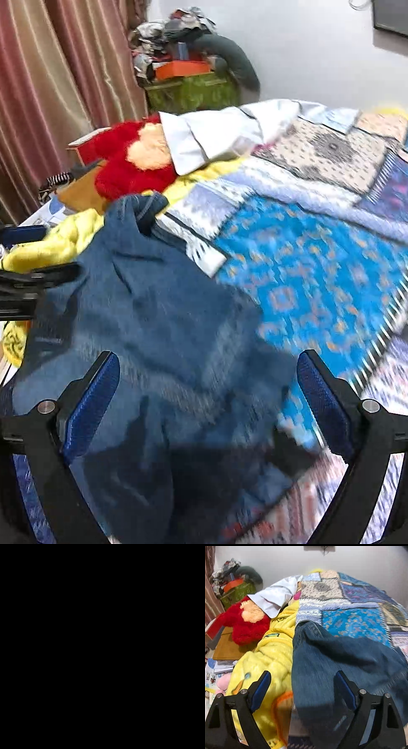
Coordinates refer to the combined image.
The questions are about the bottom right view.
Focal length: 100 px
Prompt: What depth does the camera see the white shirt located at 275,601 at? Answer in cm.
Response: around 40.4 centimeters

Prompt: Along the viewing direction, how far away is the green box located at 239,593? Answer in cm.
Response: around 86.3 centimeters

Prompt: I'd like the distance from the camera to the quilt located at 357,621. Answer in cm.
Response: around 30.1 centimeters

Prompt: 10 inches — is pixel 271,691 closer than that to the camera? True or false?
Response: true

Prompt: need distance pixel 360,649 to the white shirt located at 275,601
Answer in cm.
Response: around 42.4 centimeters

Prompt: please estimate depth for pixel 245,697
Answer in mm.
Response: around 59 millimeters

